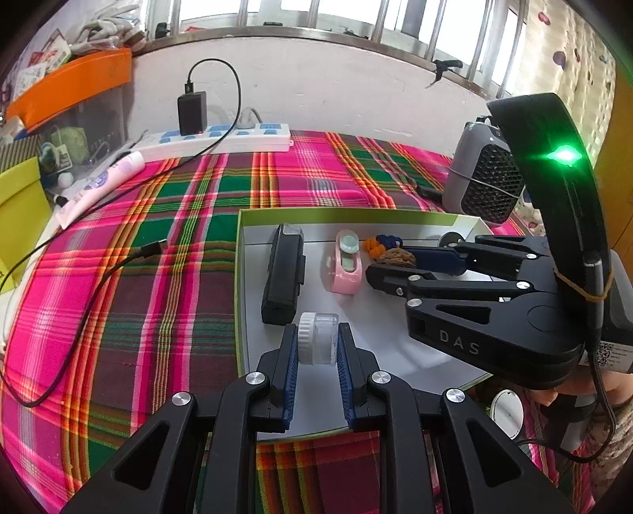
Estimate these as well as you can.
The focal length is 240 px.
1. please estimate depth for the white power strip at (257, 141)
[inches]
Looks like 12.0 in.
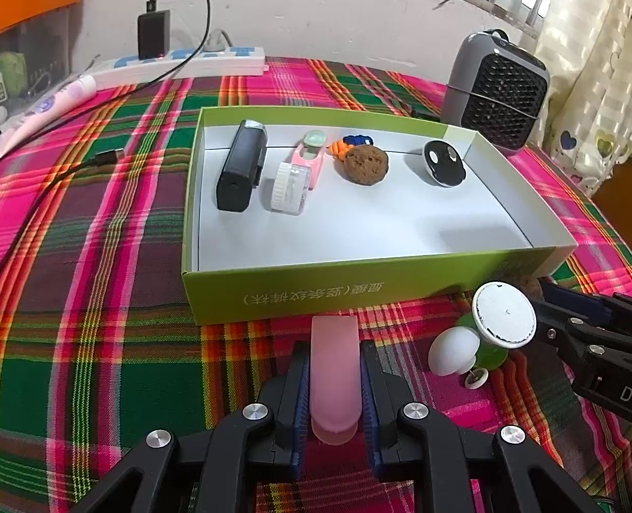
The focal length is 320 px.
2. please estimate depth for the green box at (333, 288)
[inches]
Looks like 5.0 in.
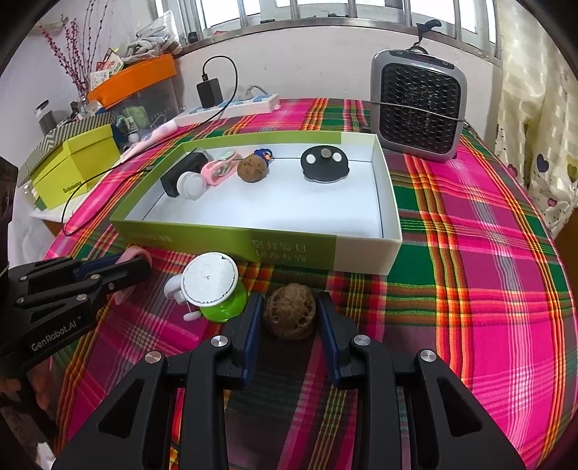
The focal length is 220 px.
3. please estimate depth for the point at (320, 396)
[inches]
Looks like 3.8 in.
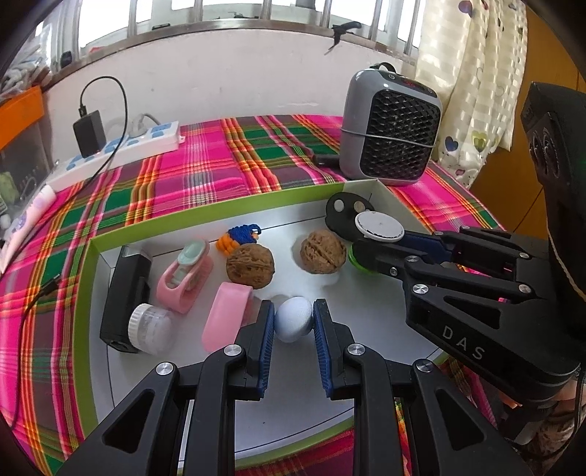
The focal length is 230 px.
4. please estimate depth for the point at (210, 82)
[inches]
Looks like 13.5 in.
